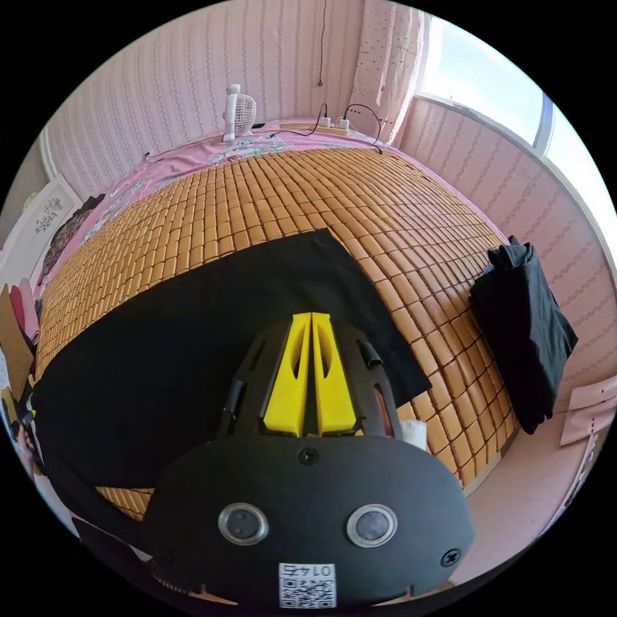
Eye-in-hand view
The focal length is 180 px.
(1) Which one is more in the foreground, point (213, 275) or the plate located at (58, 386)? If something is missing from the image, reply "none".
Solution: none
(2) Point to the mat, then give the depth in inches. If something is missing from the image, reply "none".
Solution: (290, 186), 12.0 in
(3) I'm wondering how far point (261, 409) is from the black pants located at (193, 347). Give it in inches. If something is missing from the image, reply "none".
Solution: 5.8
